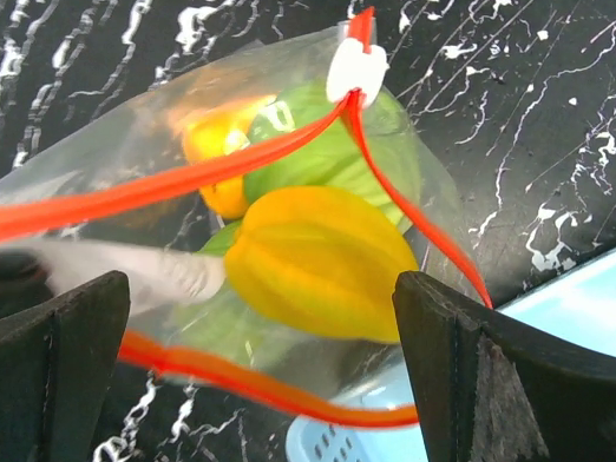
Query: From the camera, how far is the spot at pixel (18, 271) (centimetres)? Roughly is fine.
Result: around 13 centimetres
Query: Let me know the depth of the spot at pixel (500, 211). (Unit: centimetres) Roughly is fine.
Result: around 31 centimetres
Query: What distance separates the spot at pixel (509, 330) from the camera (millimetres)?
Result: around 95 millimetres
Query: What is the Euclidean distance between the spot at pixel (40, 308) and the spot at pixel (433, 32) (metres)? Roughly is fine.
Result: around 0.31 metres
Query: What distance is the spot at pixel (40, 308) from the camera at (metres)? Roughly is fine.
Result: around 0.10 metres
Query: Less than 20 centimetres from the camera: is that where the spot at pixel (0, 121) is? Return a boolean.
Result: false
